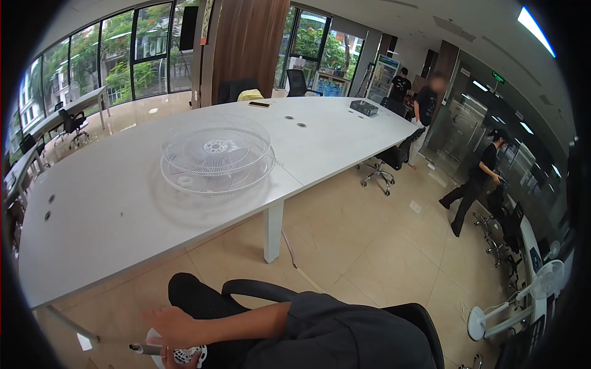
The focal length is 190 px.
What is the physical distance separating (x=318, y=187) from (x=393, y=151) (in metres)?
0.90

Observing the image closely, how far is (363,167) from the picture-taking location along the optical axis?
248.3 centimetres

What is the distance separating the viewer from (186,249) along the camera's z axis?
1.19 metres

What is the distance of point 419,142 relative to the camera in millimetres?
2766

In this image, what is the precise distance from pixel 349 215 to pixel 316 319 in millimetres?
1659

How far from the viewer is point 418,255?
59.36 inches

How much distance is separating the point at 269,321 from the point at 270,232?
2.522ft

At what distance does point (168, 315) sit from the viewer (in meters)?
0.24

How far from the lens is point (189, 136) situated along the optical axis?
0.72 m

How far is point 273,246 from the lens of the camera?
45.91 inches

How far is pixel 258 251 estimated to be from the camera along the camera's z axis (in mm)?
1292

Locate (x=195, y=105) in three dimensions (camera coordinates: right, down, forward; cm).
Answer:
(-149.5, -122.6, 243.9)

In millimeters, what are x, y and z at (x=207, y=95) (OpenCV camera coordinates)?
(-1111, -1174, 2077)

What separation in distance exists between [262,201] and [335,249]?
41.07 inches

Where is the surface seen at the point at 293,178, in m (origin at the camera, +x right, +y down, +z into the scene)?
(0.003, -0.028, 0.770)

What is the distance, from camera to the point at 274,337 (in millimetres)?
298

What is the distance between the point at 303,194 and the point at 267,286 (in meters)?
1.24
